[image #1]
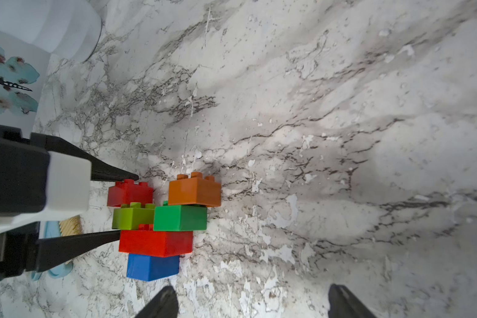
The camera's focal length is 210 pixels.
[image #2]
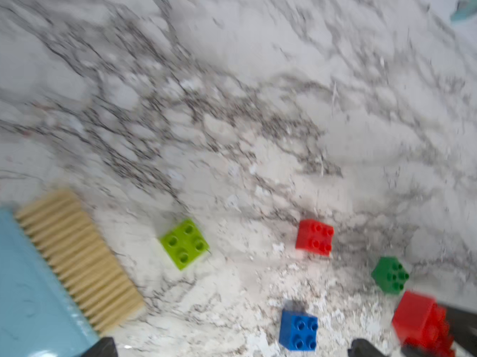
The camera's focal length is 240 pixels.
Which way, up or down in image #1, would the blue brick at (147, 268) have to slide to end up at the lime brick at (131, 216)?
up
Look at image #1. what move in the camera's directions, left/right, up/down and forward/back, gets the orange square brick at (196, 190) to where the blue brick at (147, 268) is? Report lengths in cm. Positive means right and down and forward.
-4.5, 6.2, 1.6
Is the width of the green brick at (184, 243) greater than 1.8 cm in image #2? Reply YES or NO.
YES.
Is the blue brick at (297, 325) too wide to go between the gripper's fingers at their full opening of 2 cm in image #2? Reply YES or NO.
YES.
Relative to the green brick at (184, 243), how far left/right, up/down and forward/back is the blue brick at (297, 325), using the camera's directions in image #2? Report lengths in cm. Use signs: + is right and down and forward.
10.7, 8.1, 3.2
